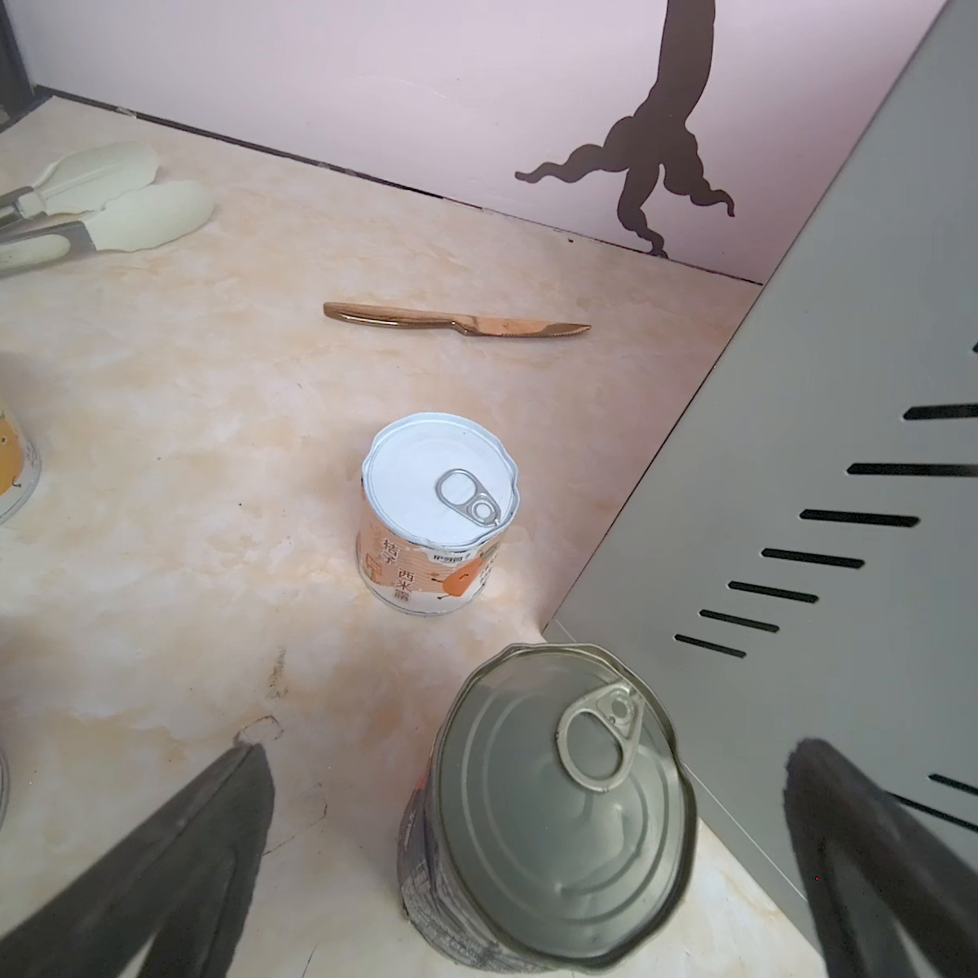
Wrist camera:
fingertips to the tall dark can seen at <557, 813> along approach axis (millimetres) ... 27
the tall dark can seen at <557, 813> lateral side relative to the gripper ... right
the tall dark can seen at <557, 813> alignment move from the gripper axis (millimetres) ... right by 10, then down by 51
